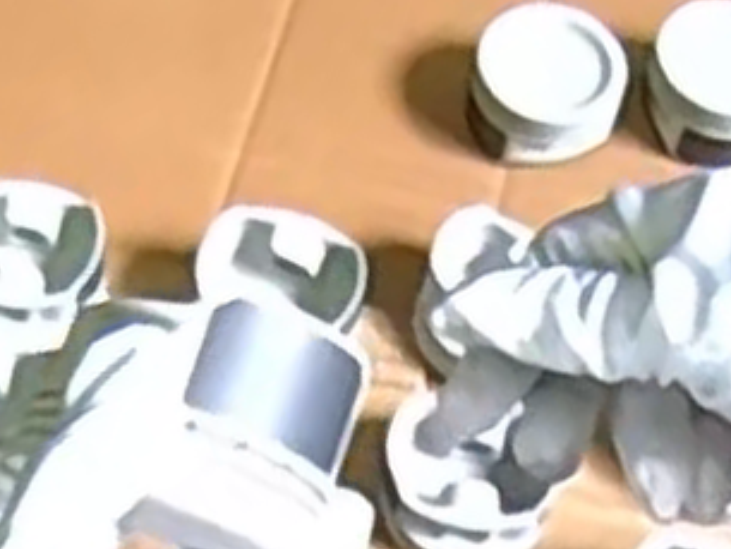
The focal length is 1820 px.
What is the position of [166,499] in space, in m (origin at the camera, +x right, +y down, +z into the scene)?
(-0.044, 0.050, 0.406)

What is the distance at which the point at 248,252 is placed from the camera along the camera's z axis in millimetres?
846

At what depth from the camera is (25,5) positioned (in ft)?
3.16

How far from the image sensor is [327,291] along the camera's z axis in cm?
84.6

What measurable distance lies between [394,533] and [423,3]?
0.32 metres

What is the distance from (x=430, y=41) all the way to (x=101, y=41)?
17.6 centimetres

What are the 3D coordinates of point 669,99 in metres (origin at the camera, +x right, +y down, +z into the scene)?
(0.155, -0.089, 0.926)

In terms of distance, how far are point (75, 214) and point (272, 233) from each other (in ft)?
0.30

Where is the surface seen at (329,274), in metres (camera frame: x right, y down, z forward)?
(-0.017, 0.000, 0.845)

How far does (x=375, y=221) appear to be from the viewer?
911 millimetres

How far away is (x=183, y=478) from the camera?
1.337 ft

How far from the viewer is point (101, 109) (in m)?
0.93

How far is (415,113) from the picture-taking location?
95.3 centimetres

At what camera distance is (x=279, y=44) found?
3.163ft

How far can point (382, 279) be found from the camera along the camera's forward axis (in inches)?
34.30
